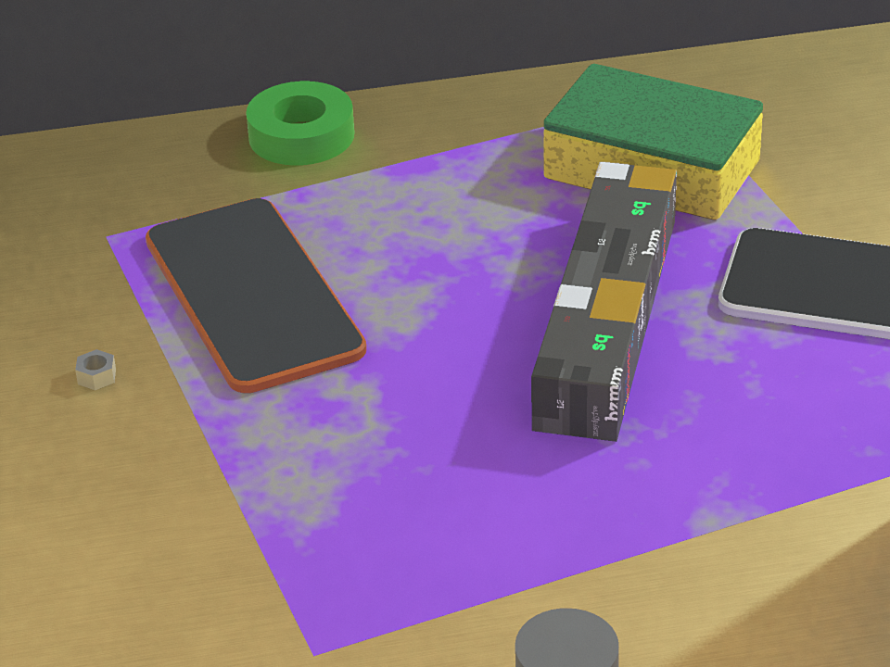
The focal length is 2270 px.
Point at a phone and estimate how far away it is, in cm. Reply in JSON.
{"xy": [254, 295], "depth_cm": 123.8}
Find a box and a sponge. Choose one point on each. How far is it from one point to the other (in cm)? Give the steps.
Box: pixel (604, 303), depth ≈ 117.5 cm
Sponge: pixel (654, 134), depth ≈ 129.2 cm
Difference across the image ≈ 10.4 cm
Depth difference = 129.2 - 117.5 = 11.7 cm
Total distance = √(difference across the image² + depth difference²) = √(10.4² + 11.7²) = 15.7 cm
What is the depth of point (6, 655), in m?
1.042
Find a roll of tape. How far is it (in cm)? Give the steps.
Position in the image: (301, 138)
Edges: (248, 127), (352, 119)
Apparent size = √((352 - 248)² + (127 - 119)²) = 104 px
Real size ≈ 6.3 cm
Depth = focal length × real size / apparent size = 2270 × 6.3 / 104 = 137.5 cm
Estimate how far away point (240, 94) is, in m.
1.635
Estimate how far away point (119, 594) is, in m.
1.071
